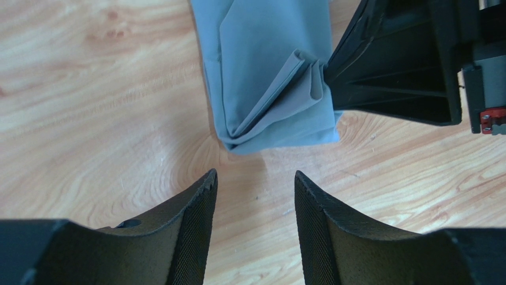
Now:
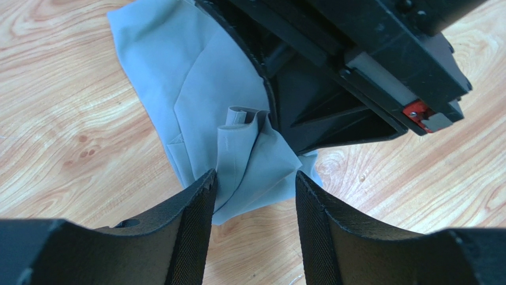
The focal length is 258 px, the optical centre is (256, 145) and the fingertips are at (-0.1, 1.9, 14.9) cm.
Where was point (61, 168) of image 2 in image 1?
[83, 41]
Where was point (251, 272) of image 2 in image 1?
[255, 194]
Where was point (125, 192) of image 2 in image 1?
[149, 87]
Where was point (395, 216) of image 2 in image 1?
[388, 177]
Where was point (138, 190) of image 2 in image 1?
[164, 89]
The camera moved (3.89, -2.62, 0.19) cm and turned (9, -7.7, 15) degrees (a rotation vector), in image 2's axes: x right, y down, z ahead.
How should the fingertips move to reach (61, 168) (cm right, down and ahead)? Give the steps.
Match in image 1: (83, 41)
Lens distortion: small
With the camera's turn undone = (83, 41) rotated by (-9, 7.7, -15) degrees = (121, 129)
Shift in x = 121 - 61 = 60 px
Pixels from centre = 121 - 256 = -135 px
Depth = (focal length × move right - pixels from centre × move ahead) / shift = (258 × 3.89 - (-135) × 0.19) / 60 = (1003.62 - (-25.65)) / 60 = 1029.27 / 60 = 17.2 cm
Right of the camera ≈ -13.2 cm
Down from the camera ≈ 1.6 cm
From the fingertips = (right, down, depth) - fingertips = (-13.2, 1.6, 17.2) - (-0.1, 1.9, 14.9) = (-13.1, -0.3, 2.3) cm
Between the fingers? no
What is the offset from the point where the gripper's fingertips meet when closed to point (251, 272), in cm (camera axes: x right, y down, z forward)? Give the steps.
Match in image 1: (255, 194)
Lens distortion: small
With the camera's turn undone = (255, 194) rotated by (-9, 7.7, -15) degrees = (309, 232)
Shift in x = 309 - 251 = 58 px
Pixels from centre = 309 - 256 = 53 px
Depth = (focal length × move right - pixels from centre × move ahead) / shift = (258 × 3.89 - 53 × 0.19) / 58 = (1003.62 - 10.07) / 58 = 993.55 / 58 = 17.1 cm
Right of the camera = (x - centre x) × depth / focal length = (251 - 256) × 17.1 / 258 = -0.3 cm
Down from the camera = (y - centre y) × depth / focal length = (272 - 145) × 17.1 / 258 = 8.4 cm
From the fingertips = (right, down, depth) - fingertips = (-0.3, 8.4, 17.1) - (-0.1, 1.9, 14.9) = (-0.2, 6.5, 2.2) cm
Between the fingers? no
